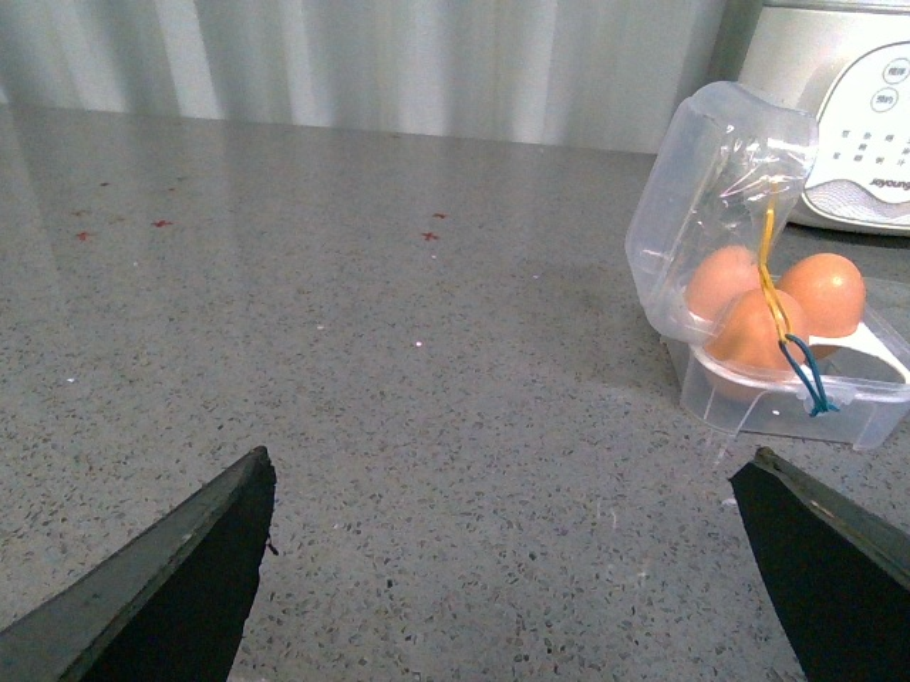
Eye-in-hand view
Please estimate the fingertips' distance from the egg @ (826, 283). Answer: About 0.256 meters
